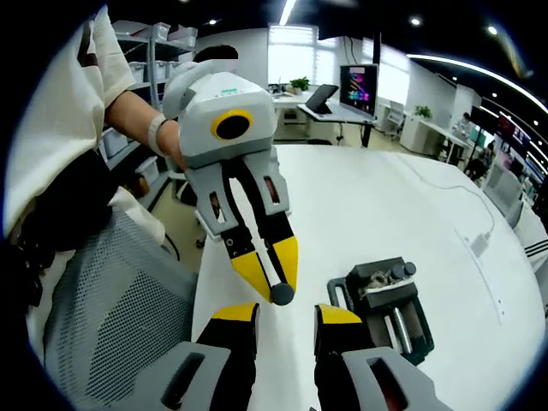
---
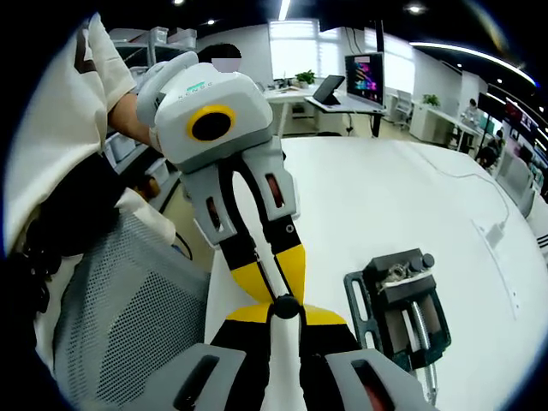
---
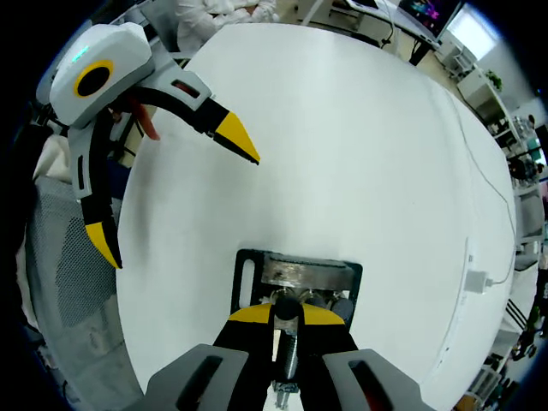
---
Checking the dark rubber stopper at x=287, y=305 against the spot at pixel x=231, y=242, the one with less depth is the dark rubber stopper at x=287, y=305.
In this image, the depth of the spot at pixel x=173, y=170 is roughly 189 mm.
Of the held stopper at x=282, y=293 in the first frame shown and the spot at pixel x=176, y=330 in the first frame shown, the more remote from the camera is the spot at pixel x=176, y=330 in the first frame shown.
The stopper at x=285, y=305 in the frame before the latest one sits 116 mm from the camera.
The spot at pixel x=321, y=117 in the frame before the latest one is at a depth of 2625 mm.
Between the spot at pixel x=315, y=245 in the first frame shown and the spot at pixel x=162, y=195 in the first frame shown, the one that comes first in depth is the spot at pixel x=315, y=245 in the first frame shown.
